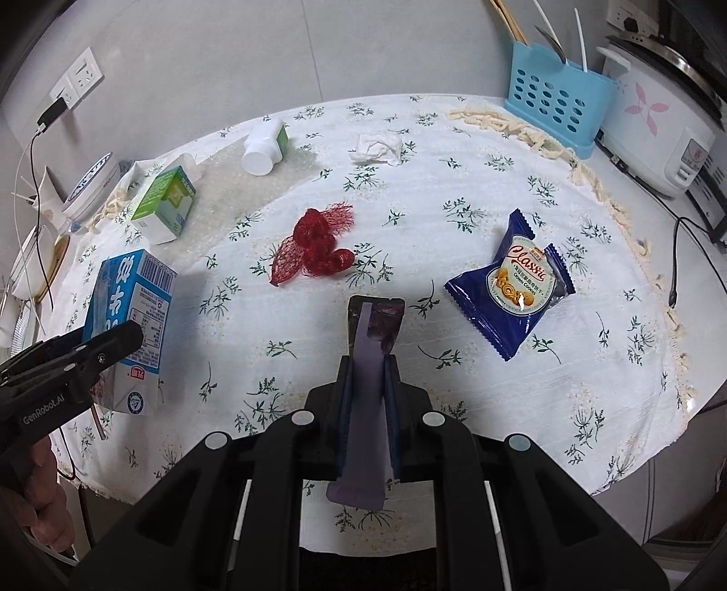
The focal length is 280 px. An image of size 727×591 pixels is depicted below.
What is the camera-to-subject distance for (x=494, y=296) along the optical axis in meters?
0.169

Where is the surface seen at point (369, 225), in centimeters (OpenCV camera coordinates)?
(-0.1, -6.2, 23.8)

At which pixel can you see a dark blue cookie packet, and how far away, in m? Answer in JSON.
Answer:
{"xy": [516, 282], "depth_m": 0.170}

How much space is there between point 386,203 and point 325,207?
0.058 metres

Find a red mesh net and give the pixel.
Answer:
(316, 248)

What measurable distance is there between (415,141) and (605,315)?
0.910ft

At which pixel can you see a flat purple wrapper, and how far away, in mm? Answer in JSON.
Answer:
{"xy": [370, 364], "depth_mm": 115}

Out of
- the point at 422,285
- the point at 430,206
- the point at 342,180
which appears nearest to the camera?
the point at 422,285

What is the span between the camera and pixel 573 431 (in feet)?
0.462

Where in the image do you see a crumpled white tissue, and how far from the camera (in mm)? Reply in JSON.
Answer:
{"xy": [377, 147], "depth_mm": 262}

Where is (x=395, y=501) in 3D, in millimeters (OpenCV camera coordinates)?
(15, 125, 137)

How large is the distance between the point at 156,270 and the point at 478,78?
0.514 metres

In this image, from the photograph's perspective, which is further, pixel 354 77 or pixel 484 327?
pixel 354 77

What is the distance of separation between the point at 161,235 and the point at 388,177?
0.843 feet

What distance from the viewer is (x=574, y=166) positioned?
258 mm

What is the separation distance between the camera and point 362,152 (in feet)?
0.866

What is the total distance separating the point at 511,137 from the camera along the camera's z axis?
300 mm

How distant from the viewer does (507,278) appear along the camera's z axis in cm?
16.9

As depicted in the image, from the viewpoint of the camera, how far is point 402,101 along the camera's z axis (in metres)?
0.357

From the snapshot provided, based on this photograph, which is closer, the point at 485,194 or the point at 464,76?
the point at 485,194

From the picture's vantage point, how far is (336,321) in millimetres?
199
